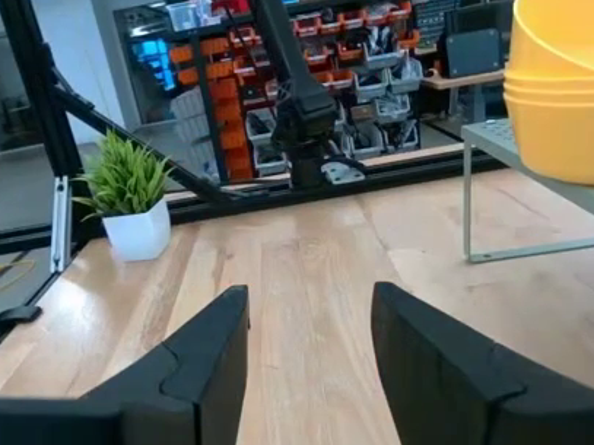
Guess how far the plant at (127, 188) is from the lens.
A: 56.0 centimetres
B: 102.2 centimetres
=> A
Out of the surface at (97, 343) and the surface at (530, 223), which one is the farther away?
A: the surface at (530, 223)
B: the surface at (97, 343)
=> A
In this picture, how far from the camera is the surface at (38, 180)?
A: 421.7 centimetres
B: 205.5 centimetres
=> A
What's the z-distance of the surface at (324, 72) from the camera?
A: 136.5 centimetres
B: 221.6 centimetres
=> B
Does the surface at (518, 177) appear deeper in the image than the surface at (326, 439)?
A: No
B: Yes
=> B
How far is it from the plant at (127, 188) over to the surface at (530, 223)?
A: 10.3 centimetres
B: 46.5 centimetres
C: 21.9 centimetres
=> B
